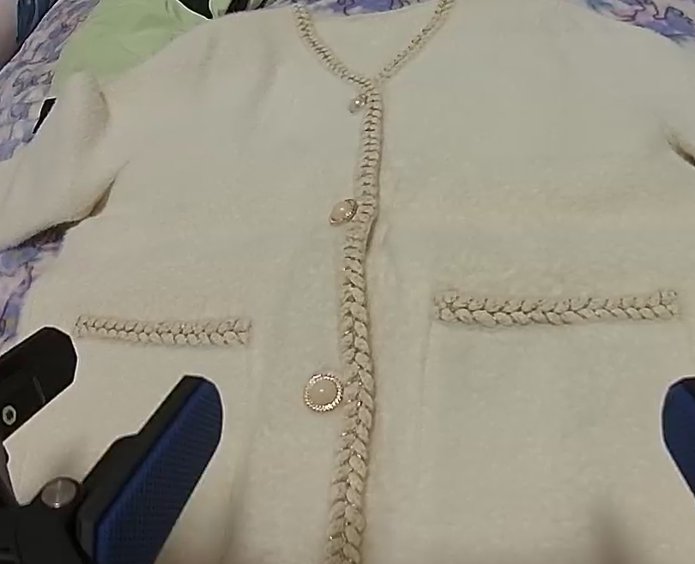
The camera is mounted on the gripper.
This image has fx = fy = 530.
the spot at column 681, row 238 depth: 28.3 cm
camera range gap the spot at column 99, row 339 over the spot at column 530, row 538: 13.4 cm
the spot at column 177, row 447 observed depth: 9.6 cm
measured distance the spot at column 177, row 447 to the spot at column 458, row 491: 17.8 cm
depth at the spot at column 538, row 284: 28.8 cm
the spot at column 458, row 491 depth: 23.6 cm
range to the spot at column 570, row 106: 37.4 cm
